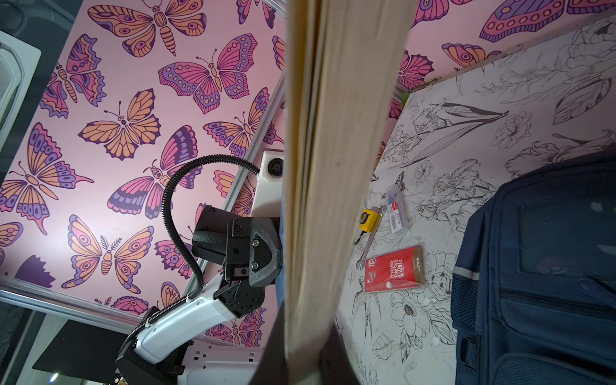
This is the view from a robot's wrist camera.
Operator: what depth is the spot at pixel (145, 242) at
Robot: 0.671 m
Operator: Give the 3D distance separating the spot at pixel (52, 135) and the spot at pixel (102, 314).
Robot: 0.505 m
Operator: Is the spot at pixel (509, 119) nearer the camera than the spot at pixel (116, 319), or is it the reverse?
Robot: The spot at pixel (509, 119)
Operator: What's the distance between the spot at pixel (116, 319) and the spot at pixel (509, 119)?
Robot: 1.097 m
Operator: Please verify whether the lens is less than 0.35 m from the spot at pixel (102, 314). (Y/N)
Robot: N
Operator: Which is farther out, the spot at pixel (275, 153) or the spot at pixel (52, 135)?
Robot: The spot at pixel (52, 135)
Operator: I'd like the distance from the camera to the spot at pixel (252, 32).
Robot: 0.660 m
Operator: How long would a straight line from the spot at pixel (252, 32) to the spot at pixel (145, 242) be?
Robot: 0.684 m
